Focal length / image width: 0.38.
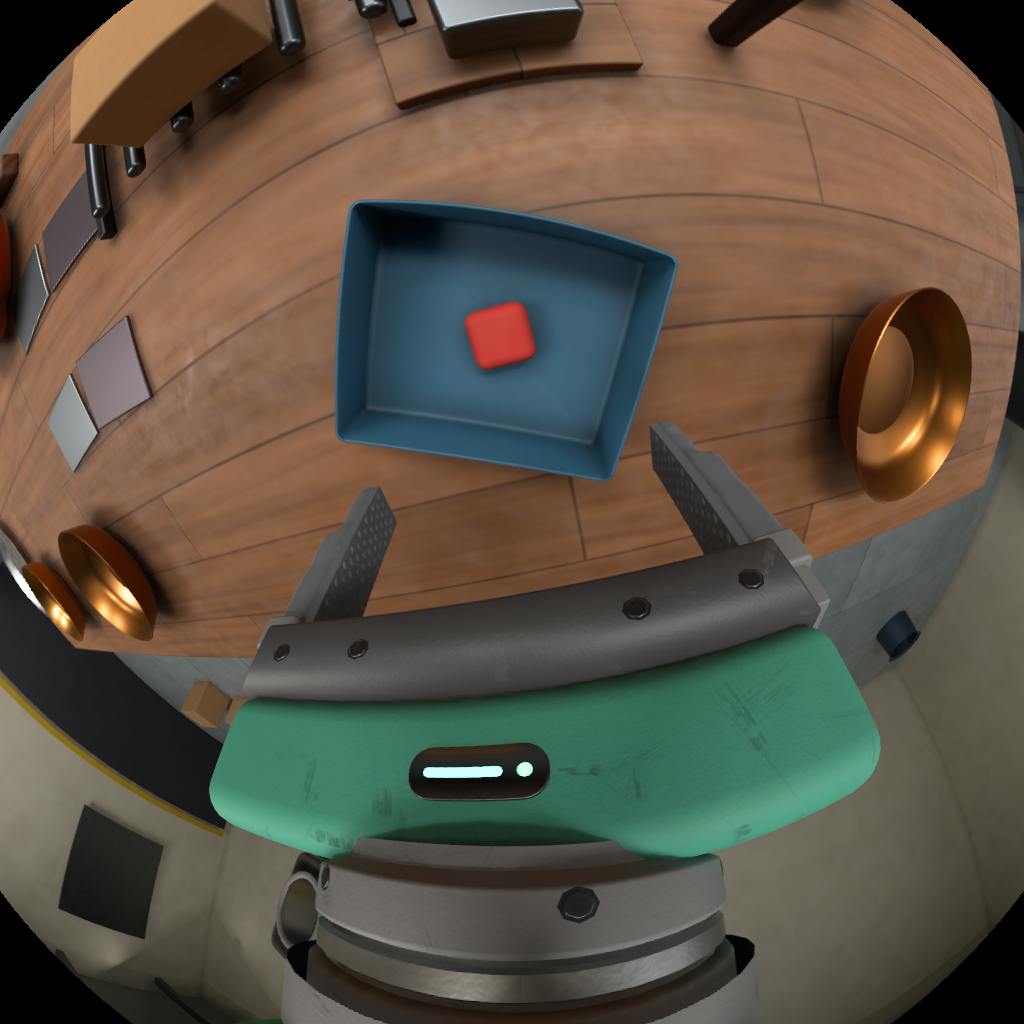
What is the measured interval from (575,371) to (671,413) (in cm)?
10.3

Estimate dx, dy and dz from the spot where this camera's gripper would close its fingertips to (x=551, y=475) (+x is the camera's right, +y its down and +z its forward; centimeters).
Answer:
(3.8, -2.1, 22.1)

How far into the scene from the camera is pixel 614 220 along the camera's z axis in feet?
0.781

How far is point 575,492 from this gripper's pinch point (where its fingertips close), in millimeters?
241

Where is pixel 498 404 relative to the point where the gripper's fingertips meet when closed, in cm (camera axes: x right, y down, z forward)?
(-1.3, -8.0, 17.6)

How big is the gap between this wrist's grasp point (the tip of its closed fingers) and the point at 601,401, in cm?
20.8

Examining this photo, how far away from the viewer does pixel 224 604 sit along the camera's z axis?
497 mm

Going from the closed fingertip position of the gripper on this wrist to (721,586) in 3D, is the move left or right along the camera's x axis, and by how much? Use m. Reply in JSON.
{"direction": "right", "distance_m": 0.034}

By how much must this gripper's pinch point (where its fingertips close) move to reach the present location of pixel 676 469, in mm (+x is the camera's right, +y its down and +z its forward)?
(52, 1, -36)

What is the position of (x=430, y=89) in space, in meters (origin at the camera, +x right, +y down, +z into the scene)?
(-0.061, -0.318, 0.157)

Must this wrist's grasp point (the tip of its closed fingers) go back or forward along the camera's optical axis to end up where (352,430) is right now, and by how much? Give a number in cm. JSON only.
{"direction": "forward", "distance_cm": 13.5}

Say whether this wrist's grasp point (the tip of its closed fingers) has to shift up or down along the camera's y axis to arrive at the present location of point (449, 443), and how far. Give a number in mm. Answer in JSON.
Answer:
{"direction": "up", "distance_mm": 39}

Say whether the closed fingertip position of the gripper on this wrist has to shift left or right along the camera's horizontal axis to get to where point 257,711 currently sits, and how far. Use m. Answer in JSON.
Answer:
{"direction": "left", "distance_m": 0.049}

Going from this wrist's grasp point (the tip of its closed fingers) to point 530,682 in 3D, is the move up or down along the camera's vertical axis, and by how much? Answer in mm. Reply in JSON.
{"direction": "down", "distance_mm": 39}

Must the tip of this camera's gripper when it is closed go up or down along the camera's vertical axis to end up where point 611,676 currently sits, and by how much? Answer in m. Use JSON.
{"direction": "down", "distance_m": 0.039}

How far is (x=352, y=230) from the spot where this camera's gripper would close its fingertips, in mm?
205

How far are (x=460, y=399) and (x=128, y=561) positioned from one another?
0.620 meters

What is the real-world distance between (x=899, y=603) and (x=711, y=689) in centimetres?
389.8

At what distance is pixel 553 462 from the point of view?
302 mm

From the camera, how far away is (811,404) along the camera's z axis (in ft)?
1.049
